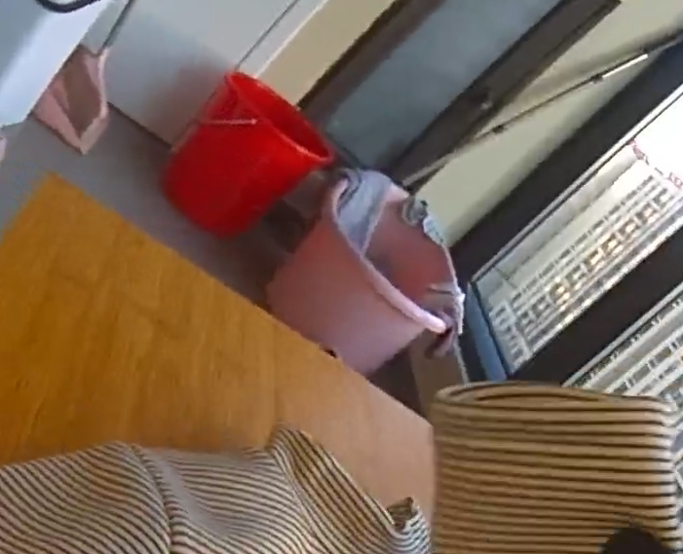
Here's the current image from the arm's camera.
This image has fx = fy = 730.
Who's closer to the camera, the spot at 366,521 or the spot at 167,122? Answer in a sentence.

The closer one is the spot at 366,521.

Could you tell me how far apart the spot at 428,349 and the spot at 440,29 really are? Answer in centimeters. Tell me briefly.

About 91 cm.

Need depth of the spot at 395,222 from the camera. Answer in centimeters. Tell me briefly.

193 cm, roughly.

Which one is less deep in the scene, the spot at 440,29 or the spot at 44,519? Answer in a sentence.

The spot at 44,519 is nearer the lens.

